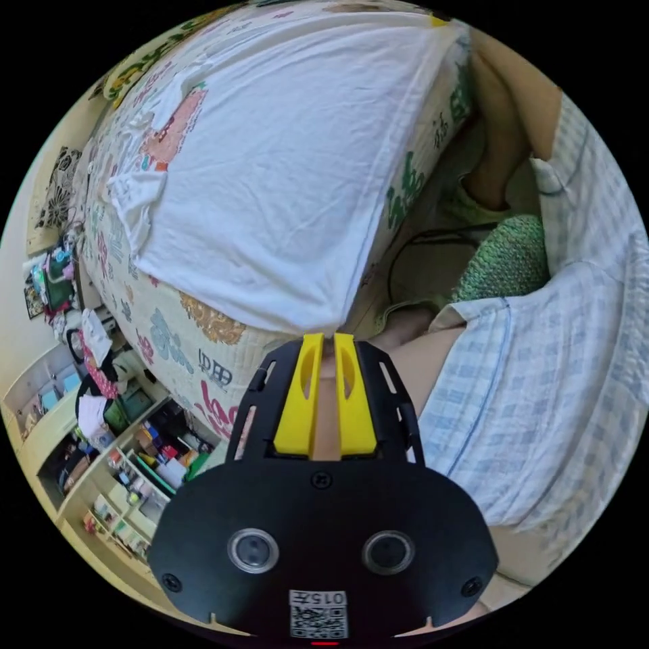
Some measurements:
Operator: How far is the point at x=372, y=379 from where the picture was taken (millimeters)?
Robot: About 87 mm.
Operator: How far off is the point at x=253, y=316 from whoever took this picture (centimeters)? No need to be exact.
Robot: About 28 cm.
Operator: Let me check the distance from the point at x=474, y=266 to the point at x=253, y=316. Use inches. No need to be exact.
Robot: About 12 in.
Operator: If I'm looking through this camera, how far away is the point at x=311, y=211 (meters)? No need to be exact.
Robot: About 0.20 m.
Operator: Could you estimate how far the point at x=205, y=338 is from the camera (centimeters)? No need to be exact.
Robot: About 33 cm.
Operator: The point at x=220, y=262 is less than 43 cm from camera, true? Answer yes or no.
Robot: Yes.
